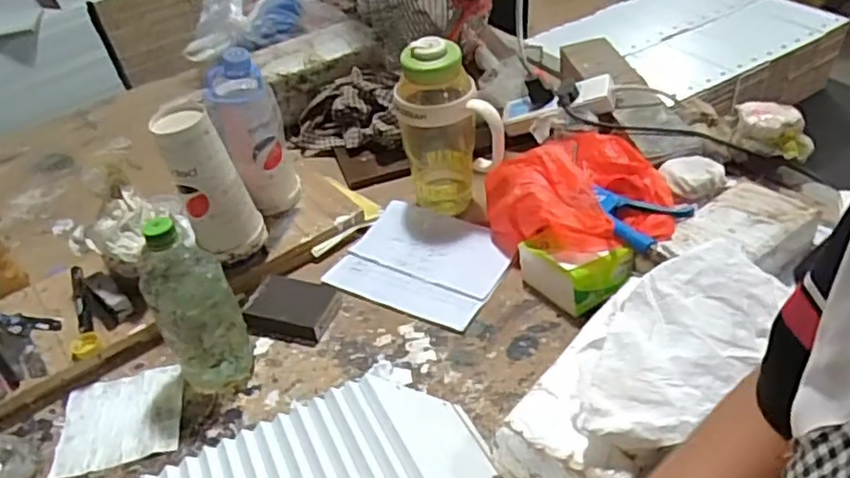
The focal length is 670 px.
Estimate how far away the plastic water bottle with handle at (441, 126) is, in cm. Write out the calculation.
Edges: (421, 38), (467, 218)
Actual span ≈ 24.4 cm
Apparent span = √((467 − 421)² + (218 − 38)²) = 186 px
Depth = focal length × actual span / apparent span = 670 × 24.4 / 186 = 87.9 cm
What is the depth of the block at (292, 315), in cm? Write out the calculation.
Edges: (248, 300), (334, 318)
Actual span ≈ 10.5 cm
Apparent span = √((334 − 248)² + (318 − 300)²) = 88 px
Depth = focal length × actual span / apparent span = 670 × 10.5 / 88 = 79.9 cm
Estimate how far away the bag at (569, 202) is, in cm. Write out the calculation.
Edges: (487, 217), (667, 184)
Actual span ≈ 23.0 cm
Apparent span = √((667 − 487)² + (217 − 184)²) = 183 px
Depth = focal length × actual span / apparent span = 670 × 23.0 / 183 = 84.2 cm
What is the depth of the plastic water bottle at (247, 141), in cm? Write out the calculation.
Edges: (219, 59), (292, 207)
Actual span ≈ 21.5 cm
Apparent span = √((292 − 219)² + (207 − 59)²) = 165 px
Depth = focal length × actual span / apparent span = 670 × 21.5 / 165 = 87.3 cm
